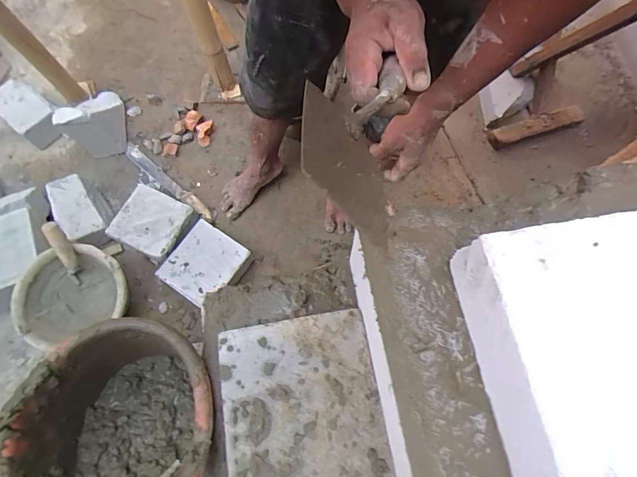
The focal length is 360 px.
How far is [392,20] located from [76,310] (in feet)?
3.66

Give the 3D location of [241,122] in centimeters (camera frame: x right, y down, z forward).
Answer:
(-26.9, -40.4, 123.9)

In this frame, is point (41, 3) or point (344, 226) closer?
point (344, 226)

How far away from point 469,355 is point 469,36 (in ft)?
1.17

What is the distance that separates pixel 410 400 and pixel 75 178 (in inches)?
46.27

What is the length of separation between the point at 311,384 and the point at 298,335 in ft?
0.21

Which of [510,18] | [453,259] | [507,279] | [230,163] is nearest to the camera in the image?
[507,279]

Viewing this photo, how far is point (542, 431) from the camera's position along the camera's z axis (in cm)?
23.9

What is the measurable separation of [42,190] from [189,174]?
44.0 cm

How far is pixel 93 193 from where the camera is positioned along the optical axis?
111.3cm

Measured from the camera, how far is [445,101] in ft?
1.47

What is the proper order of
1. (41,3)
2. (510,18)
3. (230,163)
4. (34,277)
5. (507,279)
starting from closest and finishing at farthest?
(507,279) → (510,18) → (34,277) → (230,163) → (41,3)

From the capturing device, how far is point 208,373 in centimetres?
55.1

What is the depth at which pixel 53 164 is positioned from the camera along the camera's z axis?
123.1 centimetres

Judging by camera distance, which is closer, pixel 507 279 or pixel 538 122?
pixel 507 279

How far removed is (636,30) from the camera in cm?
132.8

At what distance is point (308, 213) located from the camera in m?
1.16

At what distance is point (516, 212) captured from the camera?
389mm

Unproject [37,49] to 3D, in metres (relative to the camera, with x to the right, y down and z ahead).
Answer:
(-0.805, -0.544, 1.016)

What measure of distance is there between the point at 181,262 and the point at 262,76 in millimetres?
591

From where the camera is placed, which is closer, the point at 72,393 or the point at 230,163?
the point at 72,393

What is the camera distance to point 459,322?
0.33m

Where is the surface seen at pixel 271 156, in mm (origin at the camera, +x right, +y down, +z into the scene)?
(-139, -244, 1053)
